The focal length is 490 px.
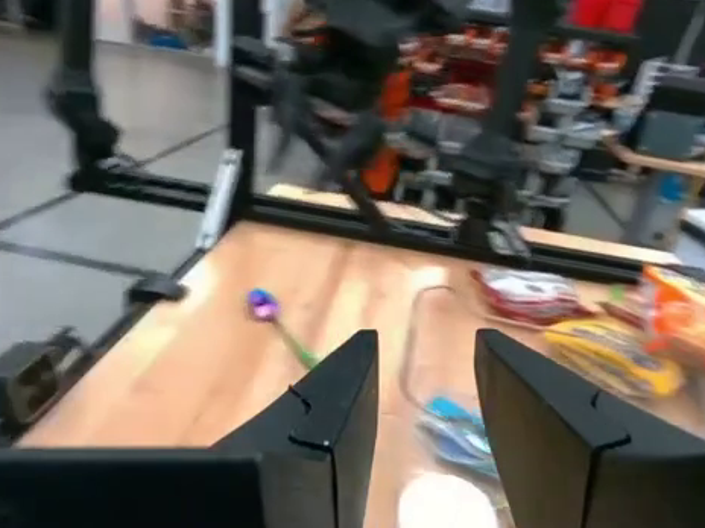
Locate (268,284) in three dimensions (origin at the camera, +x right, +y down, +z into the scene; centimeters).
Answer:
(-10.0, 2.4, 59.5)

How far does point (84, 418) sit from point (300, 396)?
38.7 centimetres

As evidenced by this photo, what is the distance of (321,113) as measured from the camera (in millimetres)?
382

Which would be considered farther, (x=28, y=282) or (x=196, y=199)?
(x=28, y=282)

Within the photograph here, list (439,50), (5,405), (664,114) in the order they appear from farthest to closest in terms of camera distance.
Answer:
(439,50)
(664,114)
(5,405)

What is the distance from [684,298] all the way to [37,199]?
9.266 ft

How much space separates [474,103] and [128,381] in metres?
2.06

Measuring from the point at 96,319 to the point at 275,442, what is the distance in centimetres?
193.5

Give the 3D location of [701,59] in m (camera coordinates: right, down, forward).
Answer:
(2.740, -1.606, 3.678)

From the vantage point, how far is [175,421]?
39.6cm

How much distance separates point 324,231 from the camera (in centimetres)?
73.5

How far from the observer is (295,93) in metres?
0.37

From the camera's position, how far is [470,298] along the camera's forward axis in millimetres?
623

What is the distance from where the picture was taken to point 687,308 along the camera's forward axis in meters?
0.47

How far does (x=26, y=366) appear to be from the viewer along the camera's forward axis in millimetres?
360

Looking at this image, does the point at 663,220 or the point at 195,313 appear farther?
the point at 663,220

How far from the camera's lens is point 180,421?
39.7 centimetres

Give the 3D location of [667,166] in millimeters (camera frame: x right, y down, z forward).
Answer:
(1280, -398, 1915)

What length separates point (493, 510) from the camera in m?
0.35

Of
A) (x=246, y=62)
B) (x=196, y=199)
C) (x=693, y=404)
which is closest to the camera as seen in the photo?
(x=246, y=62)

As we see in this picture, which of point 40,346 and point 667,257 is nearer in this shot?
point 40,346

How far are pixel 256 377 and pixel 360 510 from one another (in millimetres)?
387

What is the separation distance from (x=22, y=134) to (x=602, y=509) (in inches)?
159.78
